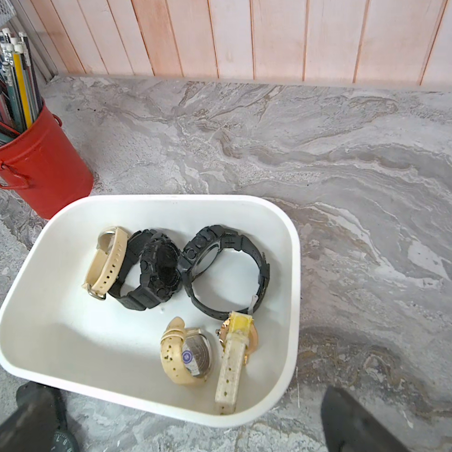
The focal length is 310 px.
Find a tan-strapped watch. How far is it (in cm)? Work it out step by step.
Location: (103, 271)
Opposite edges: (95, 297), (117, 226)
Apparent size = sqrt((117 - 95)^2 + (297 - 226)^2) = 74 px
Physical size ≈ 7.5 cm
Depth = focal length * physical size / apparent size = 310 * 7.5 / 74 = 31.4 cm
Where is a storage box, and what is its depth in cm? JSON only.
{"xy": [76, 343], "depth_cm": 30.3}
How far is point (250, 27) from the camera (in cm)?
44.1
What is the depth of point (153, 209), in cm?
31.7
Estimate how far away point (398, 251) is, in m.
0.276
